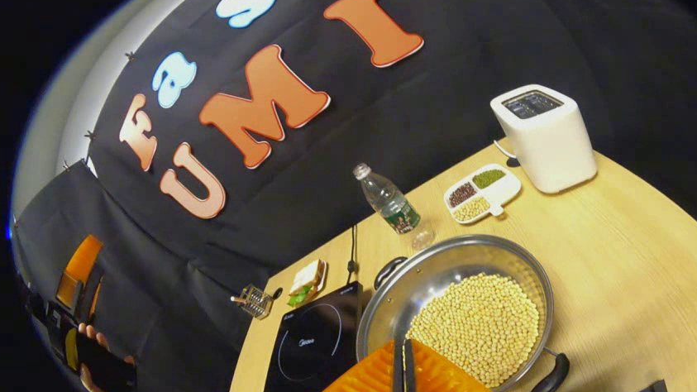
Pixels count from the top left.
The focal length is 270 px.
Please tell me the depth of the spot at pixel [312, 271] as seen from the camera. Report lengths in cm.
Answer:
67 cm
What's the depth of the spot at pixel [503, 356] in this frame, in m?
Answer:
0.20 m
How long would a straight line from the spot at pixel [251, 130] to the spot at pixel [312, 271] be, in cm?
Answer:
48 cm
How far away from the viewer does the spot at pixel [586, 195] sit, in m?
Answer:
0.29 m
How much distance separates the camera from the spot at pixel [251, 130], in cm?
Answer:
71 cm
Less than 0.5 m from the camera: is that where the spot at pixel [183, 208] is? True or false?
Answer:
false
